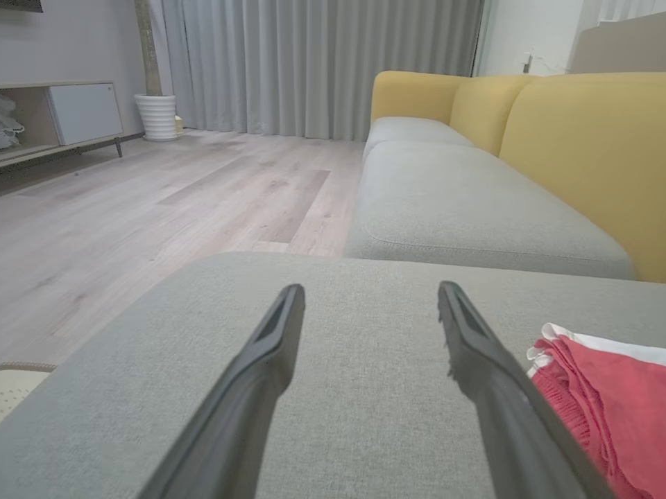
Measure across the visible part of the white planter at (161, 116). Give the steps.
Physical span ~ 27.5 cm
Opposite edges: (142, 118), (175, 115)
Span in the image = sqrt((175 - 142)**2 + (118 - 115)**2) = 33 px
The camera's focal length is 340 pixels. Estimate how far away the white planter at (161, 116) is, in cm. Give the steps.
Distance = focal length * physical span / span in the image = 340 * 27.5 / 33 = 283.3 cm
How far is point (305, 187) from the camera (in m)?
2.021
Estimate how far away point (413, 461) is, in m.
0.217
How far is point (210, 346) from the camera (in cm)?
30.3
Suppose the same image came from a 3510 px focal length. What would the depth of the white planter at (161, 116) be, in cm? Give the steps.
Distance = focal length * physical span / span in the image = 3510 * 27.5 / 33 = 2925.0 cm
